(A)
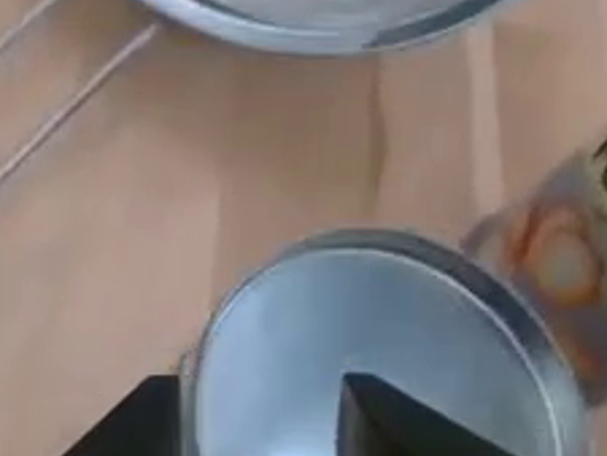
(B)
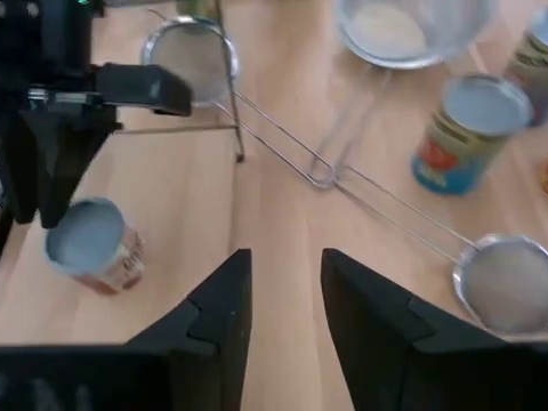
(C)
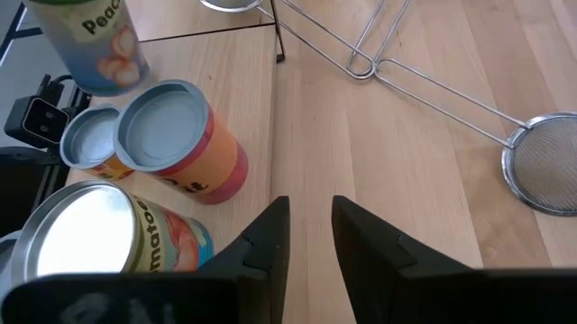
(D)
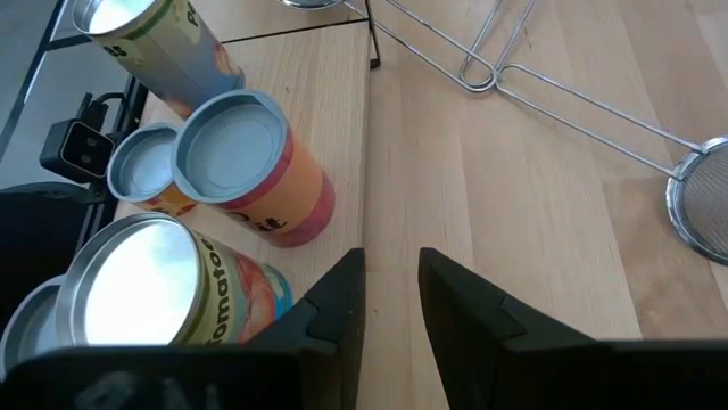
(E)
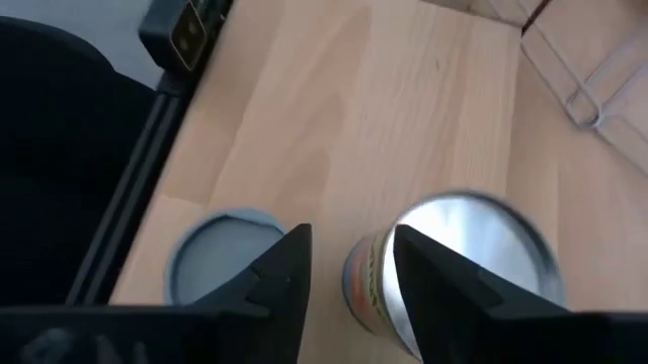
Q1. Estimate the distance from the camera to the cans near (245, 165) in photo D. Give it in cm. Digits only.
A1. 18.1

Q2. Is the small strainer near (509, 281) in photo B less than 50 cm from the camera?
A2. Yes

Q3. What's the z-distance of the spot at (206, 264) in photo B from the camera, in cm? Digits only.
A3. 31.6

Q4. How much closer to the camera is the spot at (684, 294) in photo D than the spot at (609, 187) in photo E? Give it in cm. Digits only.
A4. 6.7

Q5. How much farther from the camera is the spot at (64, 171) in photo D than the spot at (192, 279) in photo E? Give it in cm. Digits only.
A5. 18.2

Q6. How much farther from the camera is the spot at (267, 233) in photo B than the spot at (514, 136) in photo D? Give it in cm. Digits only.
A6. 8.7

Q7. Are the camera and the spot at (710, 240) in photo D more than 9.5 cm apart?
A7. Yes

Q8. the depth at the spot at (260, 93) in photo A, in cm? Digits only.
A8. 28.2

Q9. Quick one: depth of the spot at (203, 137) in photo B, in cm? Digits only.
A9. 38.5

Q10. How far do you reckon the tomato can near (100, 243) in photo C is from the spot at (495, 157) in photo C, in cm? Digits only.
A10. 30.5

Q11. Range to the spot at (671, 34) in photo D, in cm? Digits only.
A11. 29.0

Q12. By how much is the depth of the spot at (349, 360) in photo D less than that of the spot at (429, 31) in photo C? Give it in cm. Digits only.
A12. 25.8

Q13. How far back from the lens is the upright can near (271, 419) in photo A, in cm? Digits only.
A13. 12.5

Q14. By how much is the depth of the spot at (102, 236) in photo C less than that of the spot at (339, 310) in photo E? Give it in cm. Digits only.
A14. 5.7

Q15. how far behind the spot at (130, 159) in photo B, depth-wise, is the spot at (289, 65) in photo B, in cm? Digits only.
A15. 11.7

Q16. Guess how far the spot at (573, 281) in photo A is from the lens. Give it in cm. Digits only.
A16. 23.2

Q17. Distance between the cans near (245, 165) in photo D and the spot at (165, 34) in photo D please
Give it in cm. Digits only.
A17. 12.3

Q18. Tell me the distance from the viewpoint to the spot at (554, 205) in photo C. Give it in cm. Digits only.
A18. 22.4

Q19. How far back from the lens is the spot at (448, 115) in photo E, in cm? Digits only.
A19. 25.0

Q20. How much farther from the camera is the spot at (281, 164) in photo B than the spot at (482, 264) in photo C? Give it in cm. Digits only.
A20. 18.5

